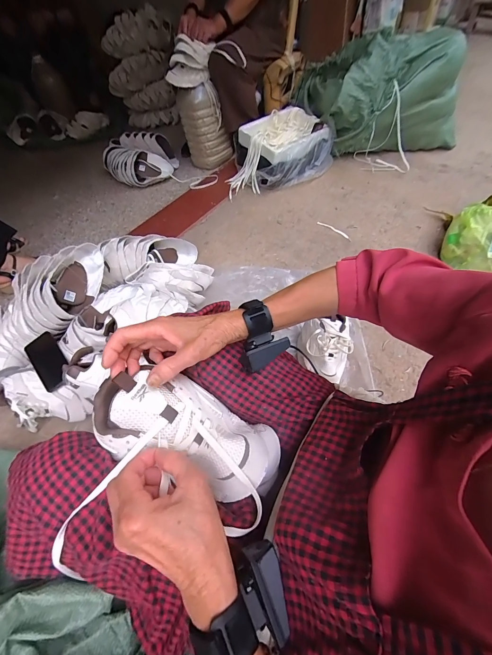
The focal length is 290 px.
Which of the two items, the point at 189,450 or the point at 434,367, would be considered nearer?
the point at 434,367

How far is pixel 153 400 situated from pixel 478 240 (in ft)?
3.58

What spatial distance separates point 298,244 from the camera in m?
1.13

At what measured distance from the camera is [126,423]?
321 millimetres

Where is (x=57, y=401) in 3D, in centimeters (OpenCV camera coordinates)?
(-46.7, 18.3, 72.0)

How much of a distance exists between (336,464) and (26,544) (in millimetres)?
359

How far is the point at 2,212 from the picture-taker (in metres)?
1.39

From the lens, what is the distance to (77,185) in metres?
1.50

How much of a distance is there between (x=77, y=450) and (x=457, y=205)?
1501mm

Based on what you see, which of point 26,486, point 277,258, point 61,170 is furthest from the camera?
point 61,170

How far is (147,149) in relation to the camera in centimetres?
140.3

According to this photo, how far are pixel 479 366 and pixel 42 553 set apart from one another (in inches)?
19.49

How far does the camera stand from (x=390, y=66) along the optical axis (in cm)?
116.3

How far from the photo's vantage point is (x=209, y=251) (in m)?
1.11

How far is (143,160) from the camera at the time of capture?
54.55 inches

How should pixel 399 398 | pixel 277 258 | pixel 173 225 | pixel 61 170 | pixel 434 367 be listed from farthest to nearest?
1. pixel 61 170
2. pixel 173 225
3. pixel 277 258
4. pixel 399 398
5. pixel 434 367

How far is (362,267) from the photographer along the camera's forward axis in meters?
0.38

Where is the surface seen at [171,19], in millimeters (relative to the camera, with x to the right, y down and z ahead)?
(-391, -1606, 1520)

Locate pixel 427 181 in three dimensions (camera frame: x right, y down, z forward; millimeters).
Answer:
(825, -664, 1326)

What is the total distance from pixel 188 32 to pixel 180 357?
4.666ft

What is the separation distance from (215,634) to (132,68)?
2.21 meters

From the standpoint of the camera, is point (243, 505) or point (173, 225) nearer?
point (243, 505)
